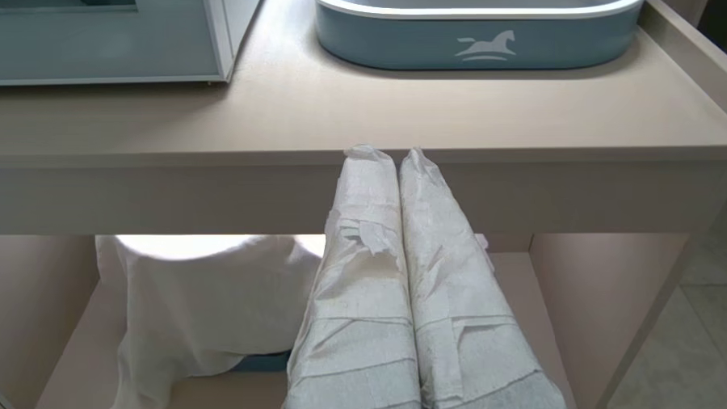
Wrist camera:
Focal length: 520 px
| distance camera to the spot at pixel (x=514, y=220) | 0.48 meters |
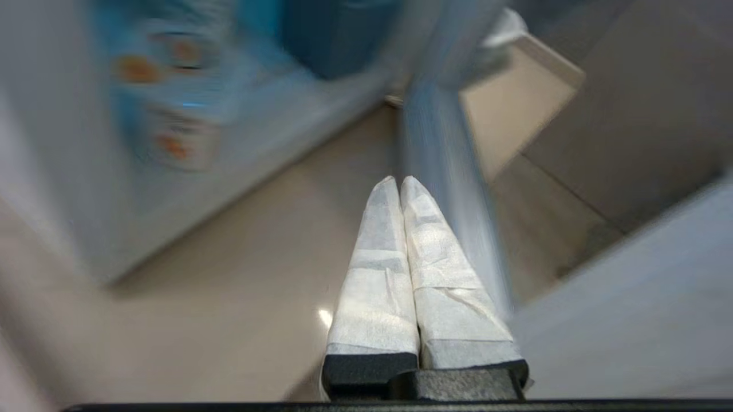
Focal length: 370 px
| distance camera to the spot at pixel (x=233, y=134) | 0.29 meters |
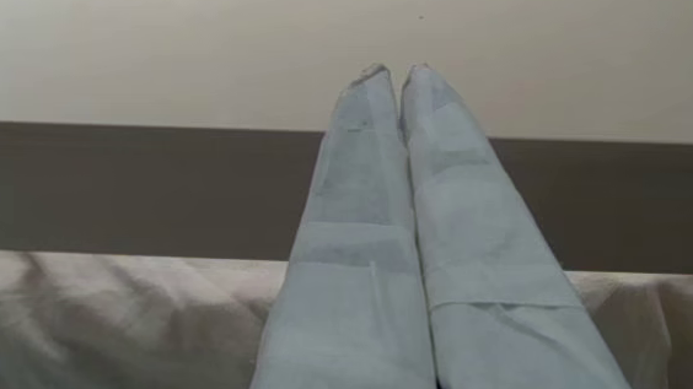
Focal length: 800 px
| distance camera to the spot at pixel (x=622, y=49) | 0.40 meters |
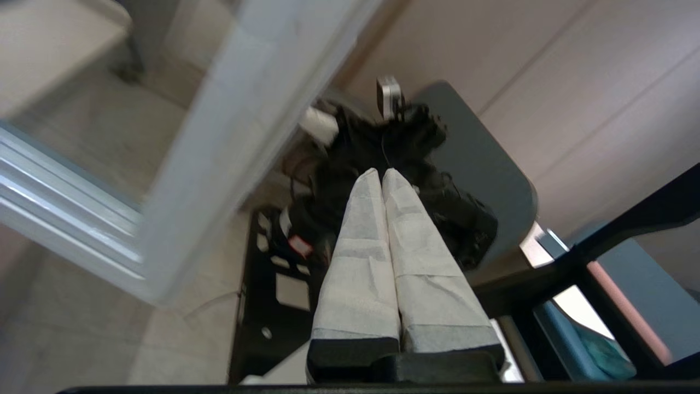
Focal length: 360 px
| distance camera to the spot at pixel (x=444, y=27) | 1.46 meters |
